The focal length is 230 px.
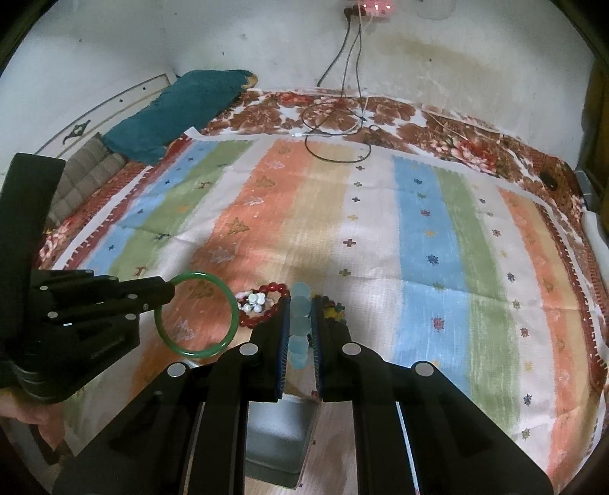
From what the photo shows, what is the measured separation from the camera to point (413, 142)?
1.998 feet

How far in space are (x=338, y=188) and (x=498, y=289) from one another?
36.4 cm

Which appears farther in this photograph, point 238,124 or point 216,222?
point 238,124

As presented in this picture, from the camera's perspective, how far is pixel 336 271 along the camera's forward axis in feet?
1.08

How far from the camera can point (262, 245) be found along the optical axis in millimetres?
365

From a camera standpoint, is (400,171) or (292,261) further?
(400,171)

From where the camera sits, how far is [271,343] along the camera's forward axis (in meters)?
0.08

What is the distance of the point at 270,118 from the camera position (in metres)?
0.70

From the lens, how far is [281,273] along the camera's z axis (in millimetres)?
333

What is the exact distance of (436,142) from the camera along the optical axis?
2.010ft

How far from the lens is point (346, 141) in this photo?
0.60m

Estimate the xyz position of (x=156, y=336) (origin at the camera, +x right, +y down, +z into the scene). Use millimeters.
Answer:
(-196, 116, 252)

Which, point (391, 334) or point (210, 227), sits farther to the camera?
point (210, 227)

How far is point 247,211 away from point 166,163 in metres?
0.38

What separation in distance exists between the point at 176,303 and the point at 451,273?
418 millimetres

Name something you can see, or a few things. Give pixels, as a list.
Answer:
- pale blue bead bracelet (299, 328)

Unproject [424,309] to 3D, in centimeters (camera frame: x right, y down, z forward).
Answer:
(16.4, 8.2, 28.2)

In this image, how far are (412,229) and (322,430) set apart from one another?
34.2 cm
